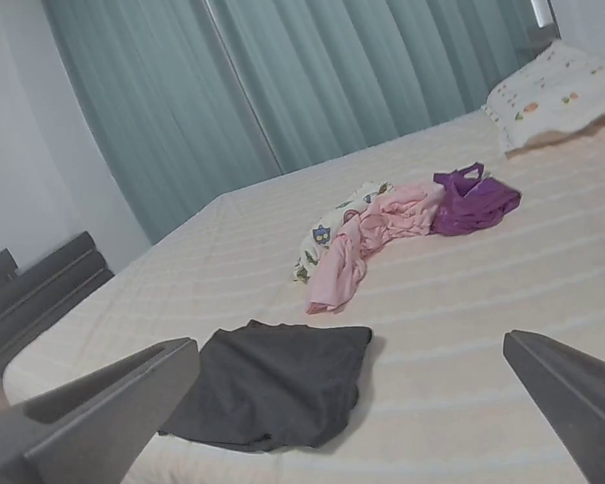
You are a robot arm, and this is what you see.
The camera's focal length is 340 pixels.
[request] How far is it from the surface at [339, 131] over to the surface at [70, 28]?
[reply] 245.1 centimeters
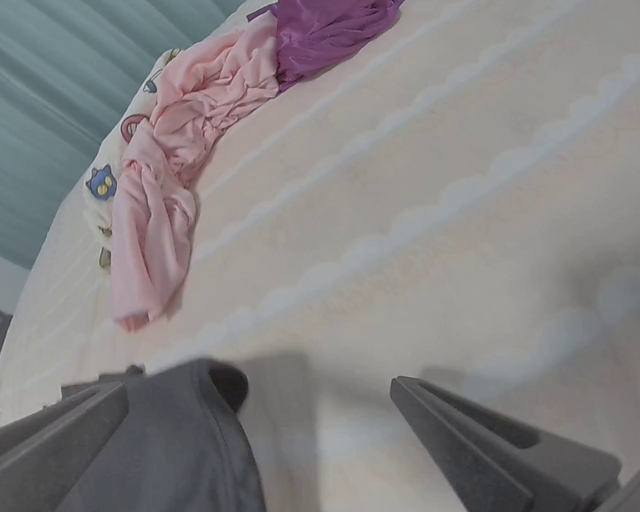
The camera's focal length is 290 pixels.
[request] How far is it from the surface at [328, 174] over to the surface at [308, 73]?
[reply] 14.3 centimeters
